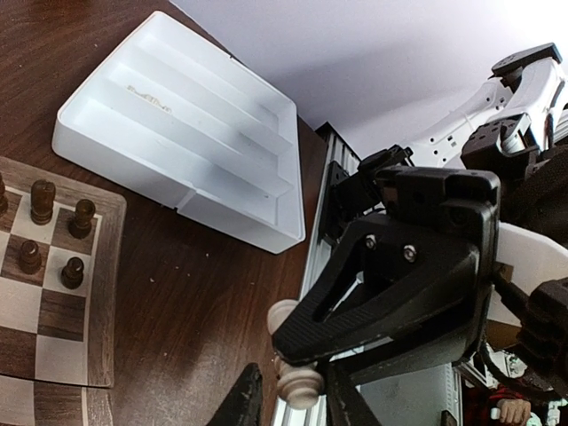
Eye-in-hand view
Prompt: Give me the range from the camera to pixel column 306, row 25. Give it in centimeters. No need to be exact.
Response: ~49 cm

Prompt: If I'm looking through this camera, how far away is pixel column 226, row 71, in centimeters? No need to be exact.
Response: ~41 cm

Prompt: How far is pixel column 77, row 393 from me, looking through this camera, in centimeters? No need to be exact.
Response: ~13 cm

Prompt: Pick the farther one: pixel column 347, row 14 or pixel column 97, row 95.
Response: pixel column 347, row 14

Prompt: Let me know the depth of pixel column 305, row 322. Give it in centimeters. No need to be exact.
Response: ~10 cm

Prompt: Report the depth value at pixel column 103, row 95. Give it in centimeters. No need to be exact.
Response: ~24 cm

